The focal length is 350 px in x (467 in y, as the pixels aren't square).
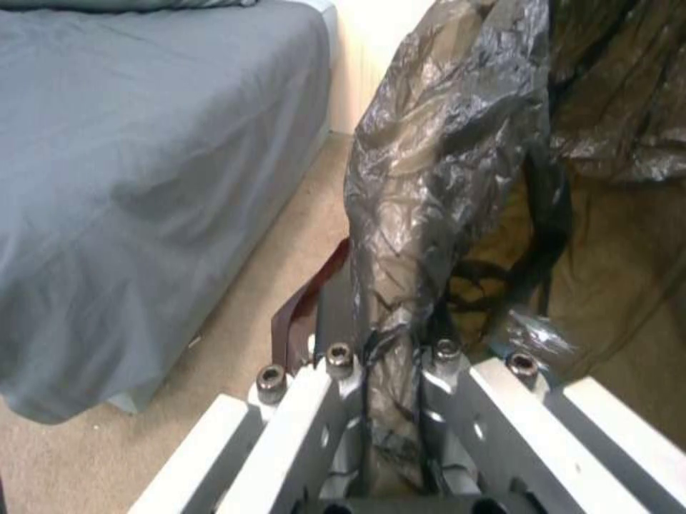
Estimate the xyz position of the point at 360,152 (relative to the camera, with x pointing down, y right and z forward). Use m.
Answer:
(-0.030, 0.008, 0.127)

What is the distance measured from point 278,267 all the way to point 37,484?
16.79 inches

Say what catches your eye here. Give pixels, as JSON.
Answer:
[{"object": "folded bag", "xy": [444, 143]}]

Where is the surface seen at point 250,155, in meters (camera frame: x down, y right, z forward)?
(-0.123, -0.136, 0.539)

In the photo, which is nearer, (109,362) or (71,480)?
(109,362)

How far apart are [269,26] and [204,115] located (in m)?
0.299

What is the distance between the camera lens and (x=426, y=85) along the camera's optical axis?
116mm

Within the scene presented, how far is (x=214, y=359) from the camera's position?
57.5 cm

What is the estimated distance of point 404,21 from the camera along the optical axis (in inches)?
33.43

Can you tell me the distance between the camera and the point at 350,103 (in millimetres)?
1003

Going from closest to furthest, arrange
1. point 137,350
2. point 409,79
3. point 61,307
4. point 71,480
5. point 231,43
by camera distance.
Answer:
point 409,79, point 61,307, point 137,350, point 71,480, point 231,43

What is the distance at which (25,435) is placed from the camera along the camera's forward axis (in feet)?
1.581

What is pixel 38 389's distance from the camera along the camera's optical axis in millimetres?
321

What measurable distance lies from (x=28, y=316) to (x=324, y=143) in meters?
0.831

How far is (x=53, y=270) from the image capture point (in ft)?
0.986

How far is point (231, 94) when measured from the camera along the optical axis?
0.496 meters

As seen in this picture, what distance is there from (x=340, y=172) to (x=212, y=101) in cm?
51.7

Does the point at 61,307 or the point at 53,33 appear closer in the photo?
the point at 61,307
